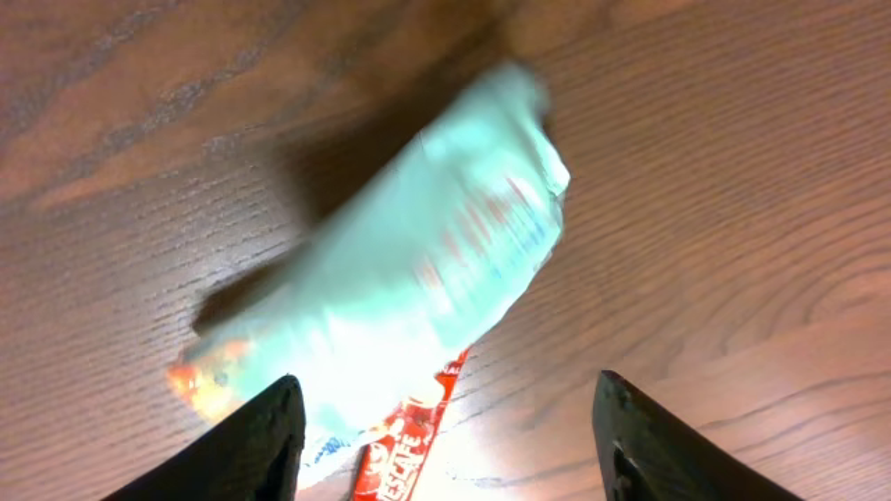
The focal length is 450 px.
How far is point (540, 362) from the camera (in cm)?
22.2
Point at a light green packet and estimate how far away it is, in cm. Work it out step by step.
Pixel: (415, 269)
Endpoints: (337, 214), (461, 348)
Span in pixels = √((461 − 337)² + (348 − 214)²) = 183 px
True span ≈ 6.9 cm
Depth = focal length × true span ÷ span in pixels = 450 × 6.9 ÷ 183 = 17.0 cm
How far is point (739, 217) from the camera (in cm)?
21.4
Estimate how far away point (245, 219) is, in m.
0.172
